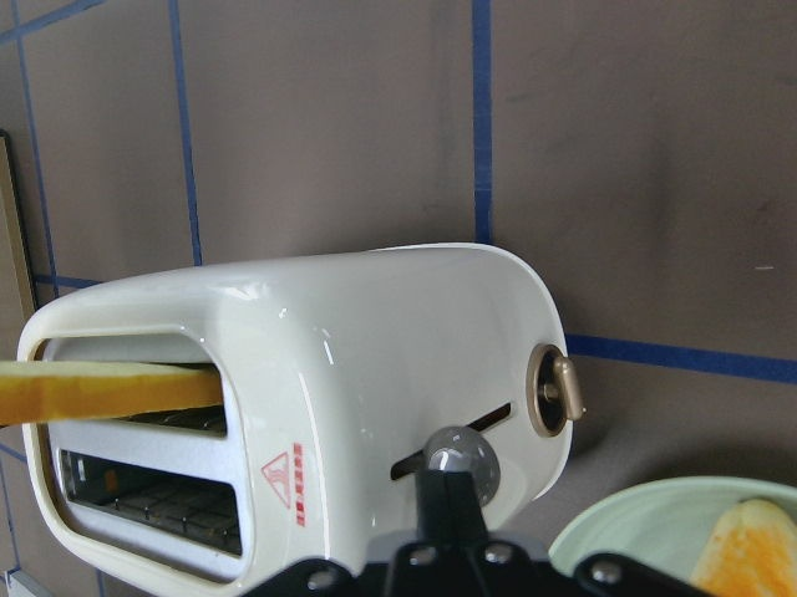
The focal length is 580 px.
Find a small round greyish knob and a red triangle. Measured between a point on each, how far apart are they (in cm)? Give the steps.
Small round greyish knob: at (455, 448), depth: about 16.3 cm
Red triangle: at (275, 472), depth: about 17.3 cm
Offset in the image plane: about 5.4 cm
Depth offset = 17.3 - 16.3 = 1.0 cm
Distance = sqrt(offset in the image plane^2 + depth offset^2) = sqrt(5.4^2 + 1.0^2) = 5.5 cm
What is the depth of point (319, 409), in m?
0.16
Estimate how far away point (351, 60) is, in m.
0.33
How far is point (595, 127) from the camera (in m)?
0.26
